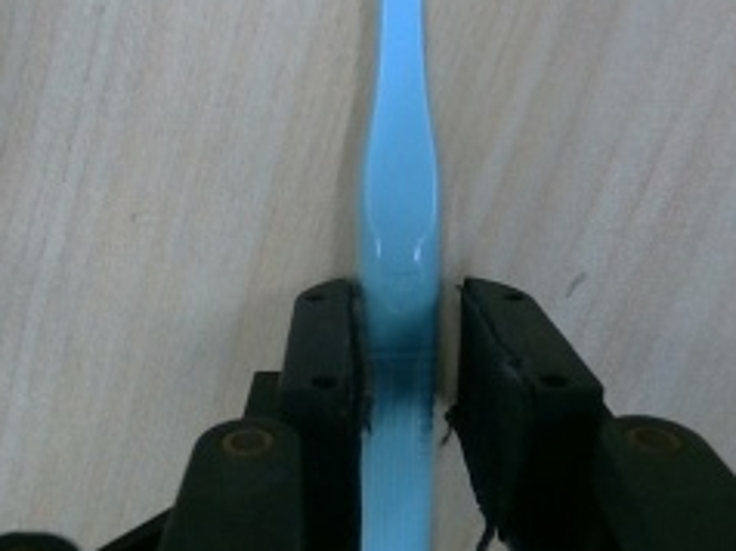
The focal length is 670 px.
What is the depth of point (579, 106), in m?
0.102
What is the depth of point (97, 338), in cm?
10.6
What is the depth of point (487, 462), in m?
0.081
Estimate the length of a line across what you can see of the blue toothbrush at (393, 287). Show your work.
Physical size ≈ 1.0 cm
Opposite edges: (362, 287), (439, 288)
Size in pixels = √((439 - 362)² + (288 - 287)²) = 77 px
